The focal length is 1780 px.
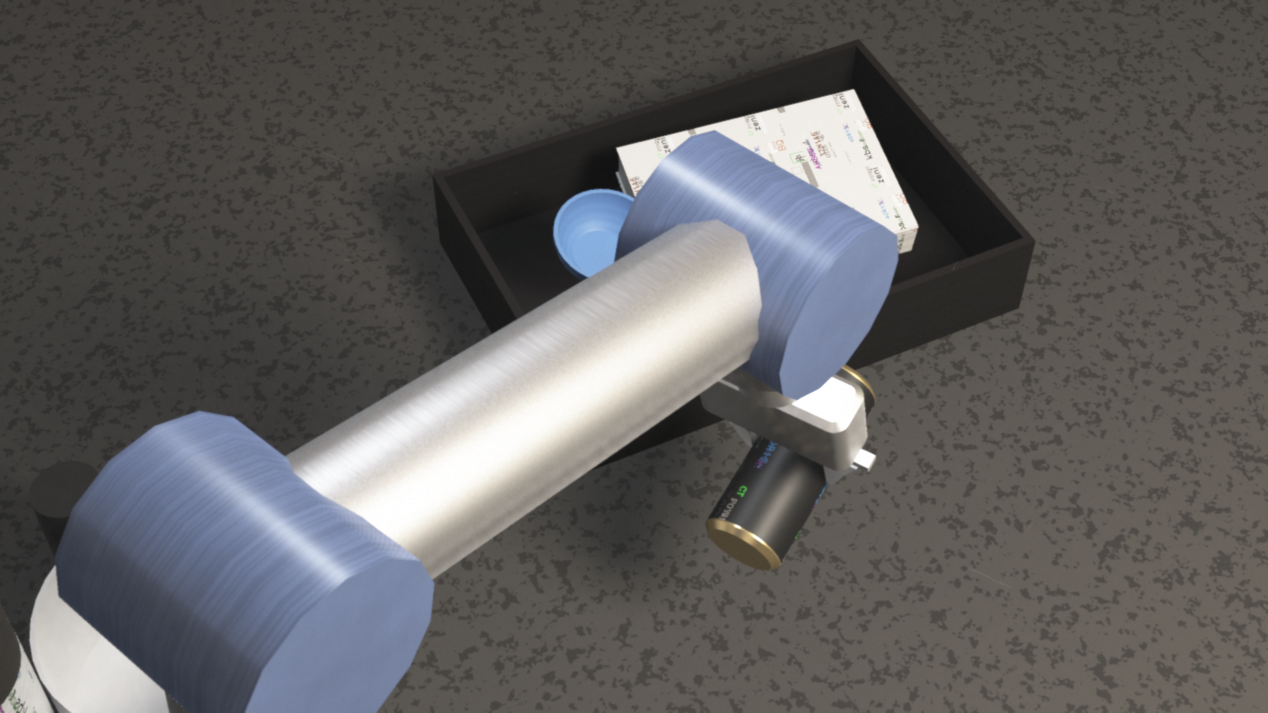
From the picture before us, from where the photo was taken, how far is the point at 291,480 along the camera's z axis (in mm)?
687

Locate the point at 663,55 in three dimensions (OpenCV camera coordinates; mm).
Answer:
(26, -267, 1578)

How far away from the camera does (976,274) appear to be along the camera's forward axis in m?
1.321

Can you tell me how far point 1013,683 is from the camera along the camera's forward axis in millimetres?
1164

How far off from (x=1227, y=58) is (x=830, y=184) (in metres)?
0.449

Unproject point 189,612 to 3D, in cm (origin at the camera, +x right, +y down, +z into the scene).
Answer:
(-16.2, 9.3, 64.8)

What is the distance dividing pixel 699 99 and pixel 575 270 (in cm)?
21.7

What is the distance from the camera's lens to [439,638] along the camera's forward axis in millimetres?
1185

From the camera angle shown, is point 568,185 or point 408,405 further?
point 568,185

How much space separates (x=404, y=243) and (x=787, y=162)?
1.025 ft

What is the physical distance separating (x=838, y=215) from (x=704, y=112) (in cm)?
59.1

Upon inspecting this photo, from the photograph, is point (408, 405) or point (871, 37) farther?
point (871, 37)

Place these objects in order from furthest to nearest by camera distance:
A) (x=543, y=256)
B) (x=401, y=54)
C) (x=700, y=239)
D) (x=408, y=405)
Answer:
1. (x=401, y=54)
2. (x=543, y=256)
3. (x=700, y=239)
4. (x=408, y=405)

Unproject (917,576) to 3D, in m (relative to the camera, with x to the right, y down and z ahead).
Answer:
(0.195, 0.151, 1.219)

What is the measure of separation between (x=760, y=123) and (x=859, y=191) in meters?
0.097

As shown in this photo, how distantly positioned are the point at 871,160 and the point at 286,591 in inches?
33.02

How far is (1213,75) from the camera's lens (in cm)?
156.3

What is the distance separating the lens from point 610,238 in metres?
1.354

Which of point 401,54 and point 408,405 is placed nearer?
point 408,405

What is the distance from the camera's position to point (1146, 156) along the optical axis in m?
1.494

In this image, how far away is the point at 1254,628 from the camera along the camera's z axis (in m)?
1.193

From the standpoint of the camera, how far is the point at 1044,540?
48.76 inches

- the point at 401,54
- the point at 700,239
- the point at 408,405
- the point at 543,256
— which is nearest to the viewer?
the point at 408,405
